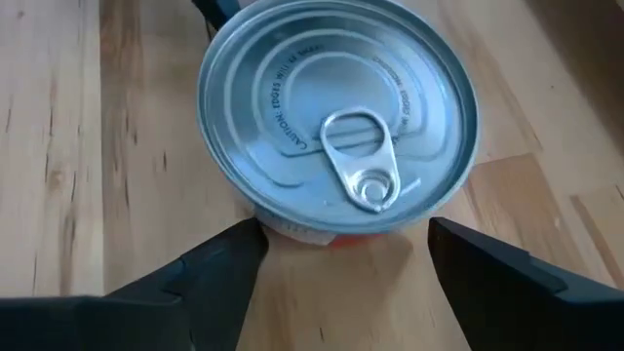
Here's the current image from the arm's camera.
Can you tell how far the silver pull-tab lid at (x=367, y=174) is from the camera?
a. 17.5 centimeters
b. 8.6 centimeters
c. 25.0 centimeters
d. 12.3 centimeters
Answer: b
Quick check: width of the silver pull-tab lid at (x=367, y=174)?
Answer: 1.8 centimeters
